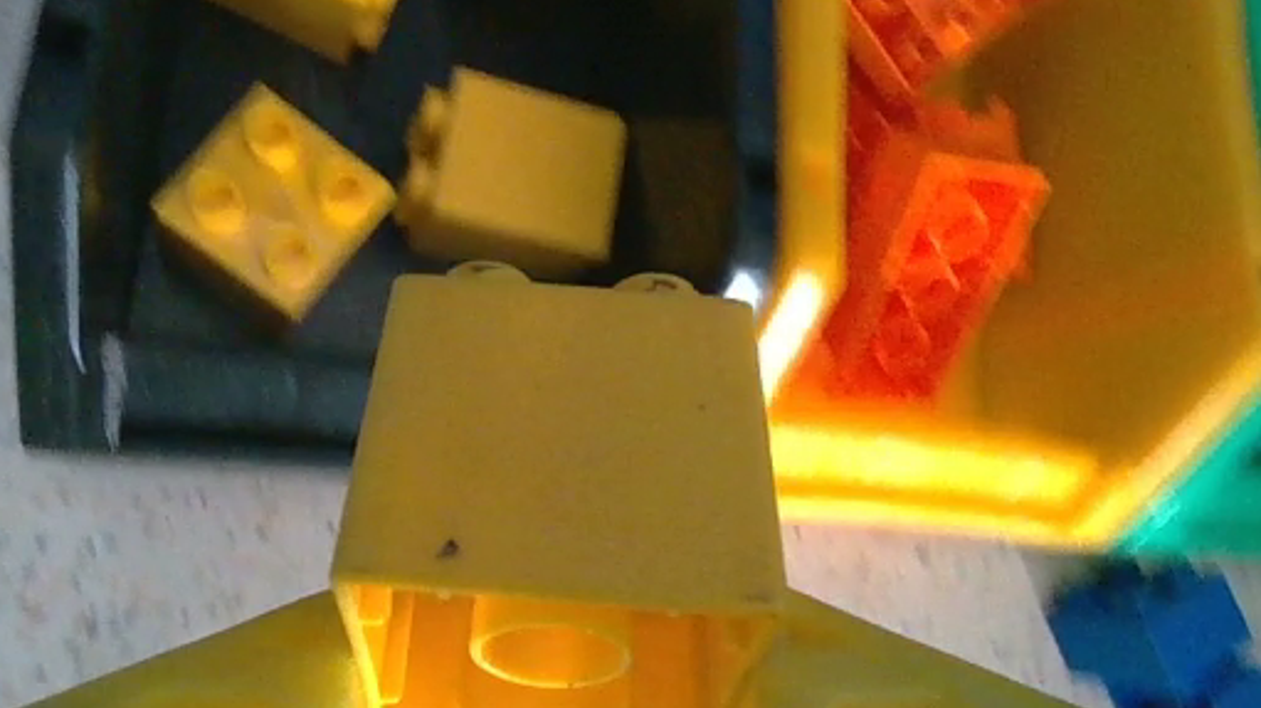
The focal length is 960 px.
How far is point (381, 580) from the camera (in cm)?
7.1
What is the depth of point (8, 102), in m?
0.204
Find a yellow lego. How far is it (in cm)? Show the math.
Pixel: (275, 203)
Opposite edges: (202, 145), (344, 261)
Span in pixels = √((344 - 202)² + (261 - 145)²) = 183 px
Actual span ≈ 3.3 cm
Distance from the camera = focal length · actual span / span in pixels = 960 · 3.3 / 183 = 17.3 cm
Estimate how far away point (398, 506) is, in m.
0.075
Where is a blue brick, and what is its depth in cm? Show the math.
Pixel: (1158, 635)
Opposite edges: (1147, 576), (1147, 694)
Span in pixels = 694 - 576 = 118 px
Actual span ≈ 2.9 cm
Distance from the camera = focal length · actual span / span in pixels = 960 · 2.9 / 118 = 23.6 cm
